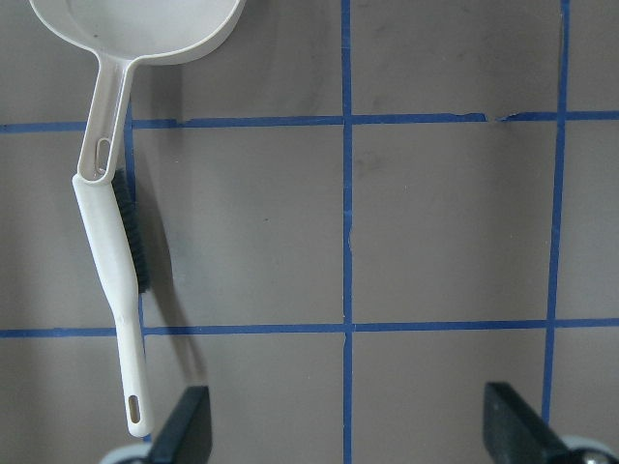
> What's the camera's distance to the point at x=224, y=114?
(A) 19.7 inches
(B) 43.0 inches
(A) 19.7 inches
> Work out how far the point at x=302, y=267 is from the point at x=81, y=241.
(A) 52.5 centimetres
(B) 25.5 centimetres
(B) 25.5 centimetres
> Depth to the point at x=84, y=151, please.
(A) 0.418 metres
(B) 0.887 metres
(A) 0.418 metres
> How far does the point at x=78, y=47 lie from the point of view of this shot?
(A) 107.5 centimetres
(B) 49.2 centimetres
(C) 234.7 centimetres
(B) 49.2 centimetres
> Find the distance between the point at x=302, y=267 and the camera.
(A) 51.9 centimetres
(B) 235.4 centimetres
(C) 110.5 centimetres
(A) 51.9 centimetres
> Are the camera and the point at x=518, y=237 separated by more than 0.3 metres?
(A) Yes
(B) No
(A) Yes
